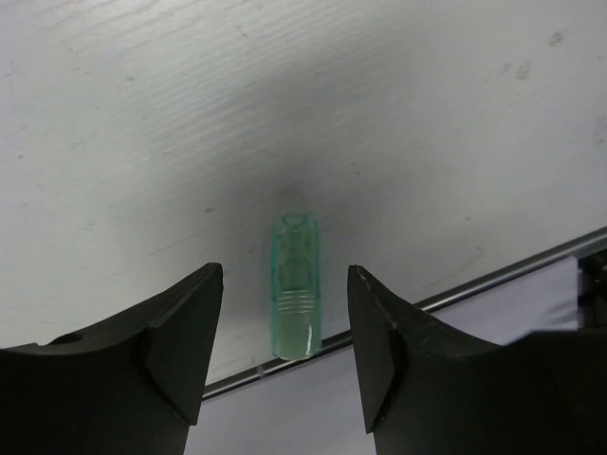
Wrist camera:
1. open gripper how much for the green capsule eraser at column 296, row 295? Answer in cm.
2.3 centimeters
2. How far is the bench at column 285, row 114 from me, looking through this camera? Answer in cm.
14.8 centimeters
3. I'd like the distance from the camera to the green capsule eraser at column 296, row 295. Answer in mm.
179 millimeters
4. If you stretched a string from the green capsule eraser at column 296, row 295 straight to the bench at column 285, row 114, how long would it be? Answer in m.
0.084 meters
